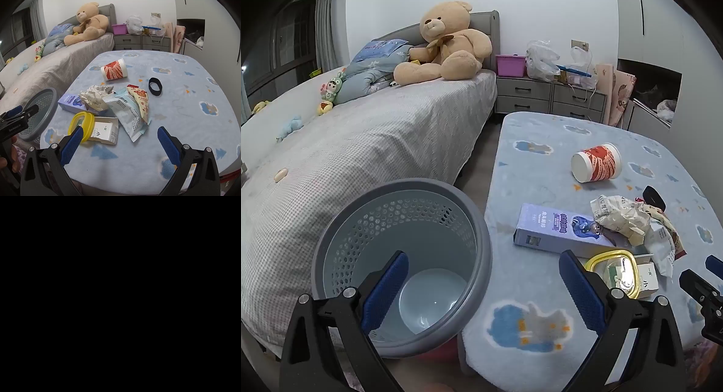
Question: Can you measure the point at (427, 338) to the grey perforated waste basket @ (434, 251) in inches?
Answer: Around 10.9 inches.

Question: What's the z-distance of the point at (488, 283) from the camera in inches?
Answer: Approximately 7.3 inches.

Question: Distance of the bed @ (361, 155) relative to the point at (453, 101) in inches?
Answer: ~19.6 inches

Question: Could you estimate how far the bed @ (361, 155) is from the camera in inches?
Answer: 13.0 inches or so.

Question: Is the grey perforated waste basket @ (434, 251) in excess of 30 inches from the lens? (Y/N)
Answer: N

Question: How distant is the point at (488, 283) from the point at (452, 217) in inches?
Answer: My estimate is 5.4 inches.

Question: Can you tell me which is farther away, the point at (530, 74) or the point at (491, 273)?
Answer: I'd go with the point at (530, 74).

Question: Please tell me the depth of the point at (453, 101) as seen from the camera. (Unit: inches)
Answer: 27.6 inches or so.

